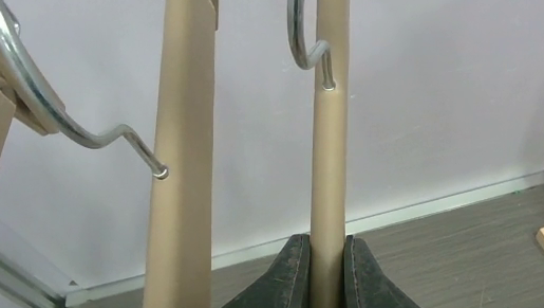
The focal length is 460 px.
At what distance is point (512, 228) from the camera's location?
61.5cm

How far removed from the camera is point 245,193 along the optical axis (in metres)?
0.606

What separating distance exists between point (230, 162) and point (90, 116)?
6.26 inches

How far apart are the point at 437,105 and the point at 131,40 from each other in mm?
346

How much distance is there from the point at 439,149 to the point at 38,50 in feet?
1.543

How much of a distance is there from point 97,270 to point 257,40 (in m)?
0.431

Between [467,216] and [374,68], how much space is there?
11.72 inches

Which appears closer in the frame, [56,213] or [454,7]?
[454,7]

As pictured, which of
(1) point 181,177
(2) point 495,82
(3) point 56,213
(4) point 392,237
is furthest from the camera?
(4) point 392,237

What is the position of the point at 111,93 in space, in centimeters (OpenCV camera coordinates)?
(-15.4, -5.8, 47.4)

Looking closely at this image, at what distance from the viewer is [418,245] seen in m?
0.630

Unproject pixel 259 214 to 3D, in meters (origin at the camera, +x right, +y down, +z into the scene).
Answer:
(-0.016, 0.085, 0.642)

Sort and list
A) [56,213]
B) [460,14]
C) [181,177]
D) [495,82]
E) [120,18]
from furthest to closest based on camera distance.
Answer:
1. [56,213]
2. [495,82]
3. [460,14]
4. [120,18]
5. [181,177]

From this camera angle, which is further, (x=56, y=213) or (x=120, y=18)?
(x=56, y=213)

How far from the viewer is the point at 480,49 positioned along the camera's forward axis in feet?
1.612

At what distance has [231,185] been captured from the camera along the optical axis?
0.593 metres

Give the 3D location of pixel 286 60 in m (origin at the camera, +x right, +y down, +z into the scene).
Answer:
(0.017, -0.093, 0.472)

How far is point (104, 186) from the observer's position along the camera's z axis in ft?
1.848

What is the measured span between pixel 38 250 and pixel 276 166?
1.104 feet

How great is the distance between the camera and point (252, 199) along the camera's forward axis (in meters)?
0.617

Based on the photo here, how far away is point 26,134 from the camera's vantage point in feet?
1.630

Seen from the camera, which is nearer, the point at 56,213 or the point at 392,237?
the point at 56,213

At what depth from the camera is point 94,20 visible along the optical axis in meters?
0.419
